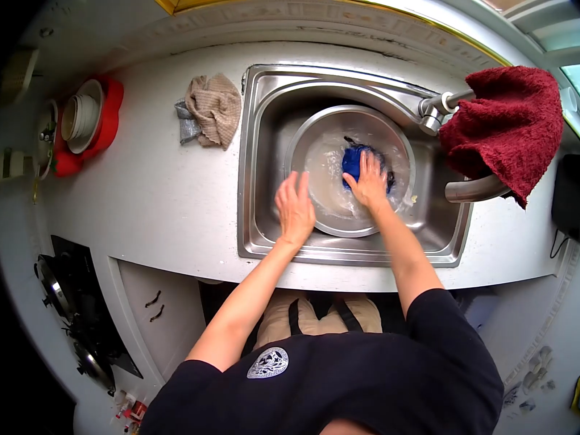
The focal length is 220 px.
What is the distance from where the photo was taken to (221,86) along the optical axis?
1.331 feet

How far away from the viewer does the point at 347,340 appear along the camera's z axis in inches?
10.62

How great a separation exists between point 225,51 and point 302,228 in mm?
445

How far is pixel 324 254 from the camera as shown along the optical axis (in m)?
0.499

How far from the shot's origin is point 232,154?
0.451 meters

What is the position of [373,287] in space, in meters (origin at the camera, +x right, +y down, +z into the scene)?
(0.203, 0.173, 0.504)

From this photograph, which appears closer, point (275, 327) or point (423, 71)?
point (423, 71)

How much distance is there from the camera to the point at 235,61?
0.400 metres

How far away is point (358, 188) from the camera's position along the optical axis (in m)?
0.557

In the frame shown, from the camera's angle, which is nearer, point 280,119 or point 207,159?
point 207,159

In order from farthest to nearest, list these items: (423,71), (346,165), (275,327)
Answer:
(346,165), (275,327), (423,71)

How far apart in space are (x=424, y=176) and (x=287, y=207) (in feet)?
1.458

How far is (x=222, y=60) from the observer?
1.303 feet

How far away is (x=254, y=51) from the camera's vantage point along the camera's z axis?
0.390 meters

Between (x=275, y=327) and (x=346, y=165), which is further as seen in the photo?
(x=346, y=165)

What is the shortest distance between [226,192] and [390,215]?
0.358m

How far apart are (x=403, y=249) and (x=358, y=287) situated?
0.193m

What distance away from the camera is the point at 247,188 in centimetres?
47.1

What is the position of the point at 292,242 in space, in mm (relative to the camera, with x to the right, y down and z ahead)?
(4, 50, 456)

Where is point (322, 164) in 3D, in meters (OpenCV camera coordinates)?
(0.087, -0.146, 0.602)

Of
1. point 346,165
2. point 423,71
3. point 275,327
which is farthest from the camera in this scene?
point 346,165

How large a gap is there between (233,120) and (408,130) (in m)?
0.445

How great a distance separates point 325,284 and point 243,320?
22.8 cm
